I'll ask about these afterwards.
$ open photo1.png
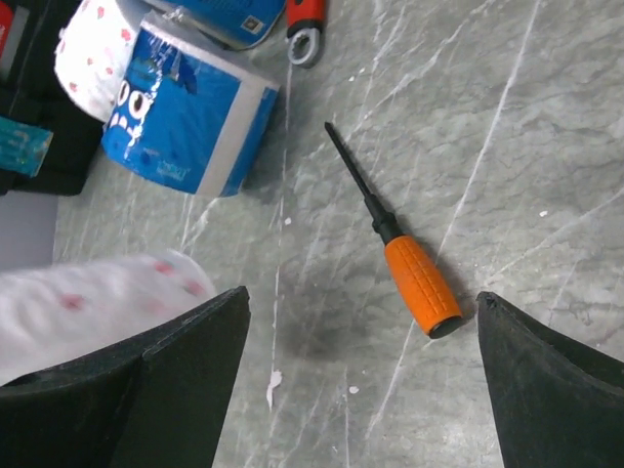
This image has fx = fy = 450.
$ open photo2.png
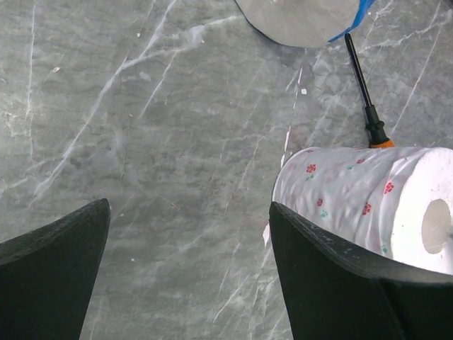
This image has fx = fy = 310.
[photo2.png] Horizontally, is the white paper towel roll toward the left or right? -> right
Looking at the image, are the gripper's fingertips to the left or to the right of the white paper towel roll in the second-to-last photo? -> right
